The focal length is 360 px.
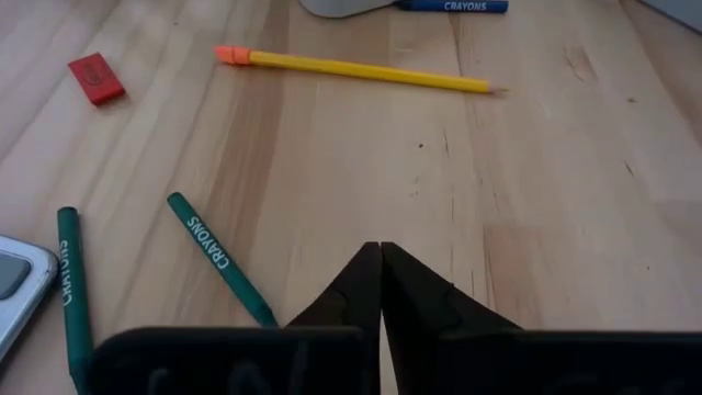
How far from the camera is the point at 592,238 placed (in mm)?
174

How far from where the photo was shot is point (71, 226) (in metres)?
0.166

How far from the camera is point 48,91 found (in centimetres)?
21.9

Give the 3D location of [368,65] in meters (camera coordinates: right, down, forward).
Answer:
(0.010, -0.091, 0.237)

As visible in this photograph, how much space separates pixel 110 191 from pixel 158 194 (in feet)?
0.085

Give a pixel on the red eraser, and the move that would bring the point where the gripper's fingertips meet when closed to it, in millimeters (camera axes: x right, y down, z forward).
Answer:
(97, 79), offset (-169, -94, 108)

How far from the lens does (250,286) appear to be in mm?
154

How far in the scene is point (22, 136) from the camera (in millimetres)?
200

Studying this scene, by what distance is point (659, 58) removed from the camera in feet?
0.813

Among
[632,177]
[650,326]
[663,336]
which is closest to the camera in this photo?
[663,336]

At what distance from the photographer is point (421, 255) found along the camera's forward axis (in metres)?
0.168

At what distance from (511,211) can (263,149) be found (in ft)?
0.447

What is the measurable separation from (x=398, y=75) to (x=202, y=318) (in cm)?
17.6

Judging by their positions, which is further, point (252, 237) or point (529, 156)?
point (529, 156)

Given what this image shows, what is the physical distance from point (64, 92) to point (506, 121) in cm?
27.3

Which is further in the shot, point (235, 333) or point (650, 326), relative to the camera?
point (650, 326)

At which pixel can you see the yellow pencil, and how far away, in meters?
(362, 71), 0.226 meters

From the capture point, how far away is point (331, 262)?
0.165 metres

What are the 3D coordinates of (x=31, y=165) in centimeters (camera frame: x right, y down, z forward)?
(-17.5, -1.9, 19.0)
